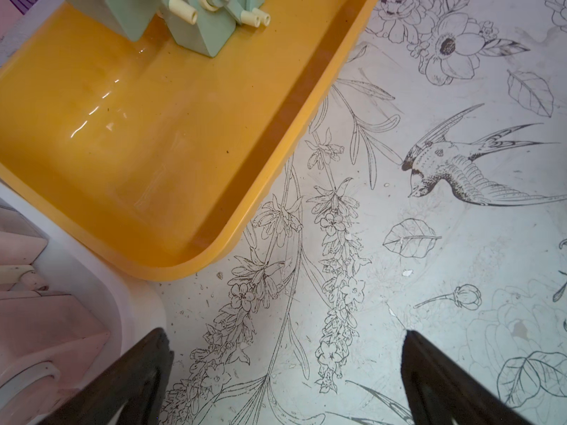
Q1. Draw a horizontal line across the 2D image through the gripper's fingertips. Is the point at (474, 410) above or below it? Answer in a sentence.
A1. In the 2D image, the point at (474, 410) is below the gripper's fingertips.

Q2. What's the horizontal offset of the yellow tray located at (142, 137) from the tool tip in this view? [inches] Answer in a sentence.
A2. Measured left/right from the fingertips, the yellow tray located at (142, 137) sits 5.8 in to the left.

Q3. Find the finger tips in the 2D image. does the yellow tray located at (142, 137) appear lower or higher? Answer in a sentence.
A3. In the 2D image, the yellow tray located at (142, 137) appears higher than the finger tips.

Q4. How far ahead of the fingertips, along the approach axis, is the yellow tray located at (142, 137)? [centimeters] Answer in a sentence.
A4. The gripper's remaining advance to be level with the yellow tray located at (142, 137) is 18.9 cm.

